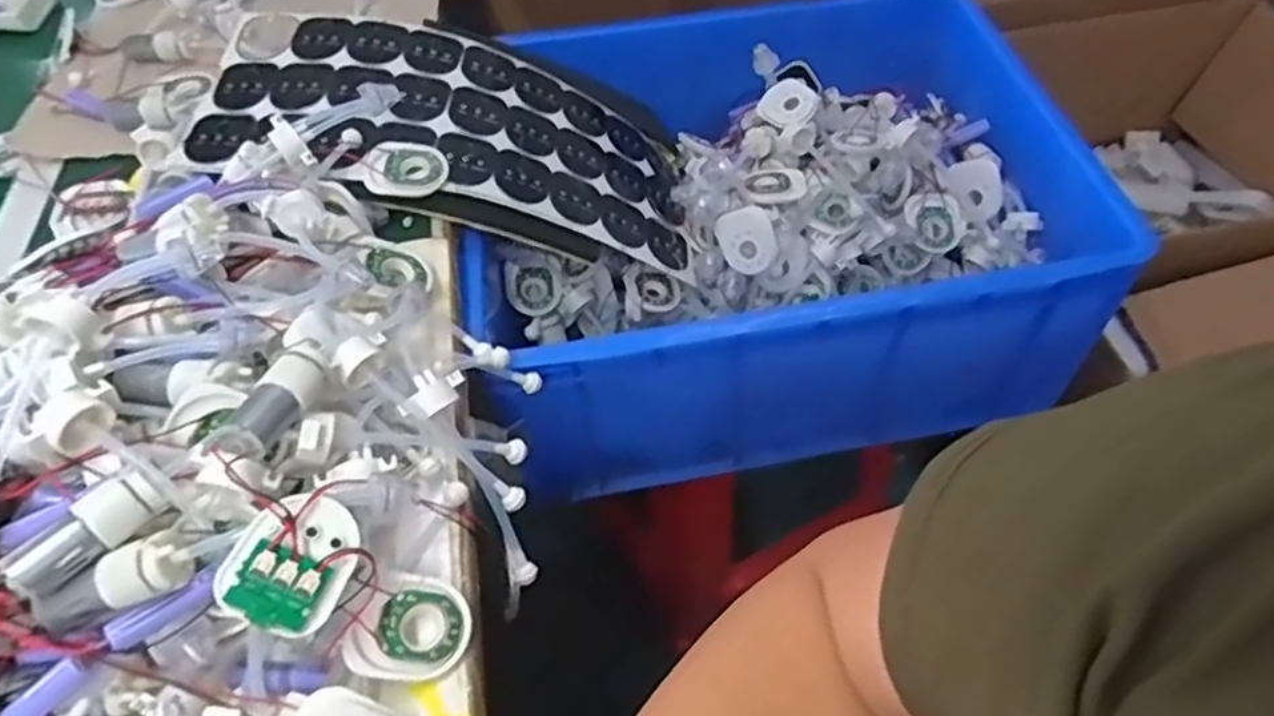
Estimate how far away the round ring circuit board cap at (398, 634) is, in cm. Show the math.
Opposite edges: (346, 629), (473, 628)
Real size ≈ 6.4 cm
Size in pixels = √((473 − 346)² + (629 − 628)²) = 127 px
Focal length ≈ 800 px
Depth = focal length × real size ÷ size in pixels = 800 × 6.4 ÷ 127 = 40.3 cm
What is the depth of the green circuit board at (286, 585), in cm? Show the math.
Opposite edges: (292, 548), (252, 624)
Real size ≈ 3.8 cm
Size in pixels = √((292 − 252)² + (624 − 548)²) = 86 px
Depth = focal length × real size ÷ size in pixels = 800 × 3.8 ÷ 86 = 35.3 cm
